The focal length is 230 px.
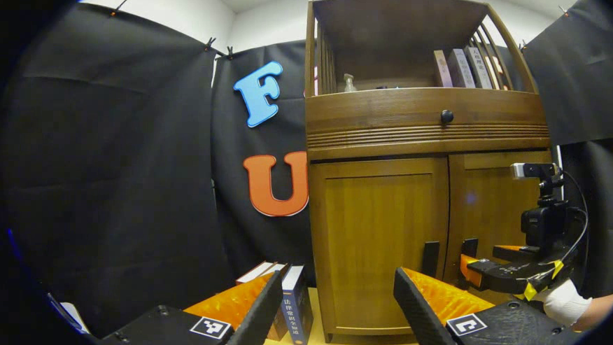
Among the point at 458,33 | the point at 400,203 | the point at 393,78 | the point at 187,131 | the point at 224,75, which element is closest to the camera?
the point at 400,203

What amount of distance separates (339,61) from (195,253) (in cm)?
104.1

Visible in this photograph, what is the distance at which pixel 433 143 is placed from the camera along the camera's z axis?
35.8 centimetres

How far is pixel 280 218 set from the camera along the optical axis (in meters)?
0.913

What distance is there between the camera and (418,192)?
371mm

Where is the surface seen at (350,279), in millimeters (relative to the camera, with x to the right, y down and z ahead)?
(84, 255, 413)

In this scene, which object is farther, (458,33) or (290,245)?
(290,245)

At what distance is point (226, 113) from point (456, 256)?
3.424ft

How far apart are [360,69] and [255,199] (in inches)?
28.96

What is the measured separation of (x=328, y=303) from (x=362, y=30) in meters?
0.898

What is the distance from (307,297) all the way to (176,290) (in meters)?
0.548

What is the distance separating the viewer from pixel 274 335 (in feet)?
1.526

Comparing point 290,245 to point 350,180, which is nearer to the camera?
point 350,180

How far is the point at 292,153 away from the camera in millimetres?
906

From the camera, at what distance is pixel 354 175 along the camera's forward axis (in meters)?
0.404

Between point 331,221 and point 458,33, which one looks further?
point 458,33

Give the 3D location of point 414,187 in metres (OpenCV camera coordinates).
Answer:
(0.196, 0.032, 0.373)

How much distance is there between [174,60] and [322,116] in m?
0.831

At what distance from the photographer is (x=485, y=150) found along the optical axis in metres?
0.324

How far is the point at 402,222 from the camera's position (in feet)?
1.249

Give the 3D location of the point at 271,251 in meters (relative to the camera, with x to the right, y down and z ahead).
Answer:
(-0.165, 0.392, 0.926)

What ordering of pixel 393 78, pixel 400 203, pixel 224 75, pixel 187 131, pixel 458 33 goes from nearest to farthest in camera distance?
1. pixel 400 203
2. pixel 458 33
3. pixel 393 78
4. pixel 187 131
5. pixel 224 75

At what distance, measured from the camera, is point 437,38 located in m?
0.551
